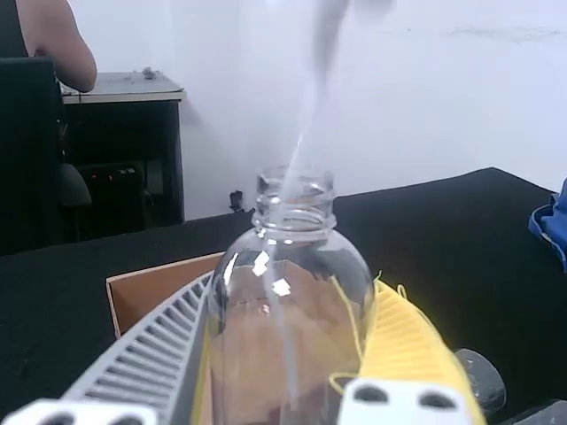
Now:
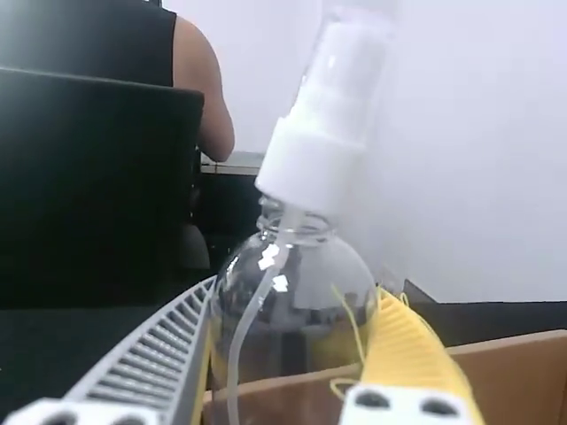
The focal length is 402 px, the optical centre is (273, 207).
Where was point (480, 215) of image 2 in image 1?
[321, 145]
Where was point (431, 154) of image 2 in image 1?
[283, 94]
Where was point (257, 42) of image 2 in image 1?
out of view
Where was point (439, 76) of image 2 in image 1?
[283, 24]
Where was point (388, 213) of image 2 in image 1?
[258, 147]
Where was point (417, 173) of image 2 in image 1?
[275, 111]
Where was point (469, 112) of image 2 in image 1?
[307, 59]
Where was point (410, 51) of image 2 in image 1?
out of view
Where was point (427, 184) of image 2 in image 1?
[284, 121]
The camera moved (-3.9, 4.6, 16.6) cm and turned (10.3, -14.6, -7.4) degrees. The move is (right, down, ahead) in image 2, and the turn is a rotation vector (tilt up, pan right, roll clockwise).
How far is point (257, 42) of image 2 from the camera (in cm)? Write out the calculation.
Same point in image 1: out of view, so can't triangulate
Depth by eye ≈ 151.5 cm
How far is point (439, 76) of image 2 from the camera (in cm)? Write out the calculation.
Same point in image 1: (283, 24)
Lens distortion: small
Without the rotation = (283, 24) rotated by (-10.3, 14.6, 7.4) degrees = (403, 109)
Disparity in x = 403 - 439 = -36 px
Pixels from centre = 403 - 273 = 130 px
Depth = (focal length * move right - pixels from centre * move ahead) / disparity = (402 * (-3.9) - 130 * 16.6) / (-36) = (-1567.8 - 2158) / (-36) = -3725.8 / (-36) = 103.5 cm
